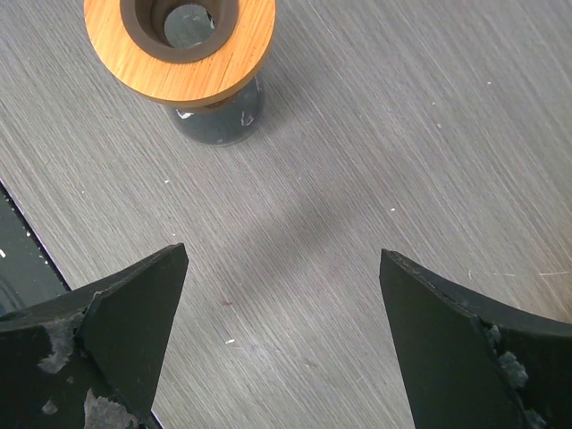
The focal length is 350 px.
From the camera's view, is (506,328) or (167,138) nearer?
(506,328)

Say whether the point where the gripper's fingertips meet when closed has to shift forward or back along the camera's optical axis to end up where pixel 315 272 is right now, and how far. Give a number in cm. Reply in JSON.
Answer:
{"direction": "forward", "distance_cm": 17.5}

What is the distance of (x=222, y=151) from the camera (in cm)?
32.3

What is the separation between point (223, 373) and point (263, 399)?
0.044 meters

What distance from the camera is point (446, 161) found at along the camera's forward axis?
32.8 cm

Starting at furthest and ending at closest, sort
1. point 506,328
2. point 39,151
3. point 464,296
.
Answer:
point 39,151, point 464,296, point 506,328

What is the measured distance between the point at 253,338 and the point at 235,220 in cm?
11.0

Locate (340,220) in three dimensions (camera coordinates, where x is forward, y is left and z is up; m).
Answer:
(0.325, -0.049, -0.006)

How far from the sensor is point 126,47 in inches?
7.07

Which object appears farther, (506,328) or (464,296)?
(464,296)

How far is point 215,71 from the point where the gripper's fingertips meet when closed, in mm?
103

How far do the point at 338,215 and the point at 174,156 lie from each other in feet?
0.527

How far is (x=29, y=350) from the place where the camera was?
60 millimetres

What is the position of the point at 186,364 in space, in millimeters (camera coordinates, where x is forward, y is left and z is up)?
(320, 93, -138)

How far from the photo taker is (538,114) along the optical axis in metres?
0.331

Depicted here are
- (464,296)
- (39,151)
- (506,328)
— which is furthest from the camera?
(39,151)

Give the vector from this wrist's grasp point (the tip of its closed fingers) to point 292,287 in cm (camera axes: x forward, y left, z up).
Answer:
(17.4, -0.8, -5.0)

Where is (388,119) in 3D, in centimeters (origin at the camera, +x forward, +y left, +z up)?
(32.7, -9.5, 8.9)

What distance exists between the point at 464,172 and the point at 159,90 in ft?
0.911

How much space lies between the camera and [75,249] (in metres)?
0.319

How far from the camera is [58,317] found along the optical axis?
0.072 meters

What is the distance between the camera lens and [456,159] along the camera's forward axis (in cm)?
32.9

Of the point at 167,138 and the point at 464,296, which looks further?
the point at 167,138

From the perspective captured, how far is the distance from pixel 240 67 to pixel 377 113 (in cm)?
18.2

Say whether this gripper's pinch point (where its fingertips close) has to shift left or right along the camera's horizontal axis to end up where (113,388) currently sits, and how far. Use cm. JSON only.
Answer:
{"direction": "left", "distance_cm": 4.2}

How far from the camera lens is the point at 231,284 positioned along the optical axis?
322 mm

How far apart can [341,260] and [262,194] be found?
96mm
